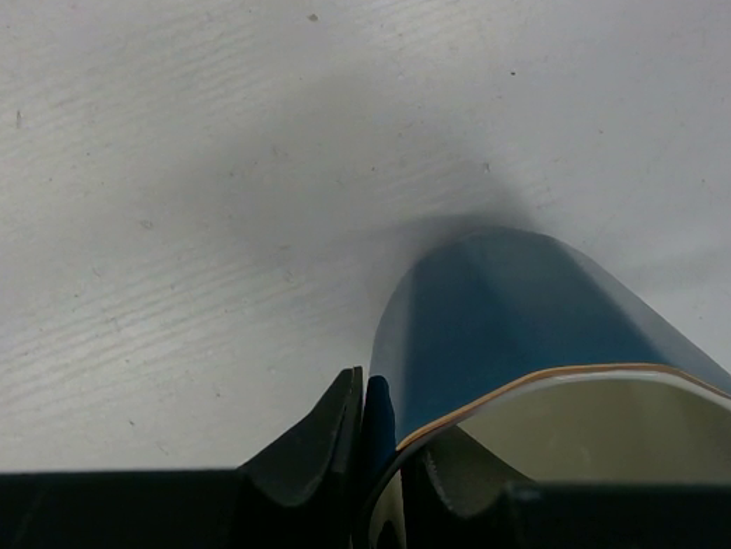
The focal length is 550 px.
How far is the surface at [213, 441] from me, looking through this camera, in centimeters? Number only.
21.2
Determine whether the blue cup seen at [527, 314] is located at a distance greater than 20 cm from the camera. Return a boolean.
False
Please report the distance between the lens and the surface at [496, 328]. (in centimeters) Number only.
10.5
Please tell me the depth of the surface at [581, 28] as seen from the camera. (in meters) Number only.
0.167
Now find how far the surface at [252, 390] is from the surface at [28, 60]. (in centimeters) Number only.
12.4
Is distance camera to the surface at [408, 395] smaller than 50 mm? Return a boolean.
False
